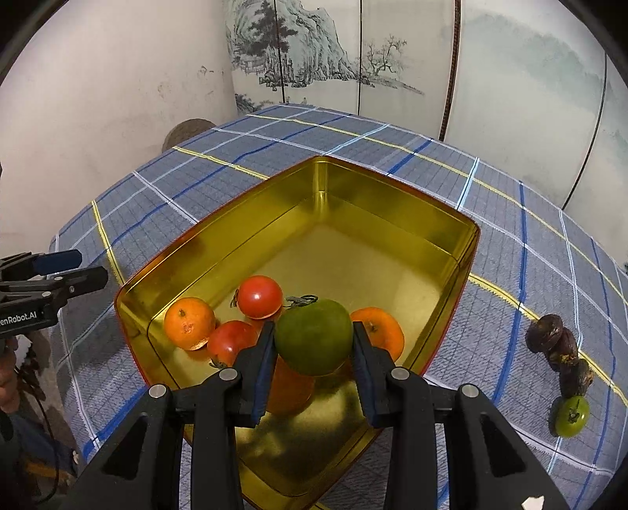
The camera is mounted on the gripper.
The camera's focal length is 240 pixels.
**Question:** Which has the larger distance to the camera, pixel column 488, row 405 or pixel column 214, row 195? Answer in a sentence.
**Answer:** Pixel column 214, row 195 is further away.

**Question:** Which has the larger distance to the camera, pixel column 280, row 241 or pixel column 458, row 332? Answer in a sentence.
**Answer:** Pixel column 280, row 241 is further away.

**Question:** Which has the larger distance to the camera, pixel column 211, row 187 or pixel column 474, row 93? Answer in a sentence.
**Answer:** Pixel column 474, row 93 is further away.

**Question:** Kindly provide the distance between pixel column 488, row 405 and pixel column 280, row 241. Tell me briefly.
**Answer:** Somewhere around 201mm.

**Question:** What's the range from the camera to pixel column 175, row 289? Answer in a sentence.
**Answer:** That's 177mm.

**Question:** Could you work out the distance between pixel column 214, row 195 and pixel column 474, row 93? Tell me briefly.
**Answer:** roughly 766mm

